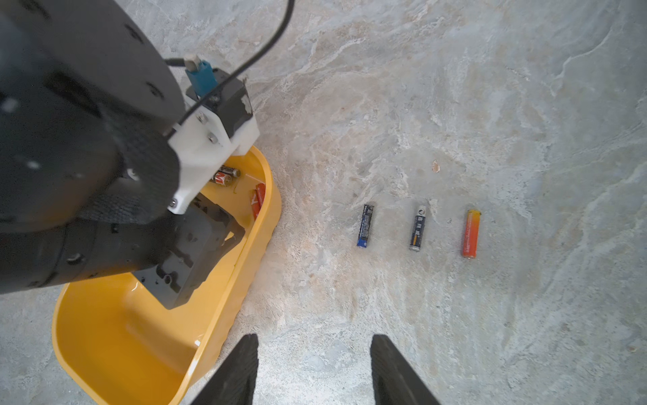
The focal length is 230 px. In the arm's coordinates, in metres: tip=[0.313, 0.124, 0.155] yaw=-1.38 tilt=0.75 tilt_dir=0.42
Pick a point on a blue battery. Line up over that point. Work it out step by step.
Blue battery: pixel (362, 239)
Where the gripper would land: (344, 306)
Offset right in the picture ≈ 0.022 m
Offset up in the picture ≈ 0.062 m
Picture right, in the arm's axes = (cos(yaw), sin(yaw)) = (cos(-1.38), sin(-1.38)) = (0.190, -0.982)
Picture up, in the arm's axes = (-sin(yaw), cos(yaw)) = (0.982, 0.190)
Move = offset right × picture right + offset up × picture up = 0.022 × (0.190, -0.982) + 0.062 × (0.982, 0.190) = (0.065, -0.010) m
Goal = tip + move = (0.313, 0.124) + (0.065, -0.010) = (0.378, 0.114) m
Length of the move = √(0.065² + (-0.010)²) = 0.066 m
Lined up before the move (within 0.02 m)? 0.066 ≥ 0.02, so no
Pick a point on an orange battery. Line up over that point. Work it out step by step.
Orange battery: pixel (470, 239)
Where the gripper would land: (344, 306)
Offset right in the picture ≈ 0.121 m
Offset up in the picture ≈ 0.059 m
Picture right, in the arm's axes = (cos(yaw), sin(yaw)) = (cos(-1.38), sin(-1.38)) = (0.190, -0.982)
Picture up, in the arm's axes = (-sin(yaw), cos(yaw)) = (0.982, 0.190)
Move = offset right × picture right + offset up × picture up = 0.121 × (0.190, -0.982) + 0.059 × (0.982, 0.190) = (0.081, -0.108) m
Goal = tip + move = (0.313, 0.124) + (0.081, -0.108) = (0.394, 0.016) m
Length of the move = √(0.081² + (-0.108)²) = 0.135 m
Lined up before the move (within 0.02 m)? 0.135 ≥ 0.02, so no
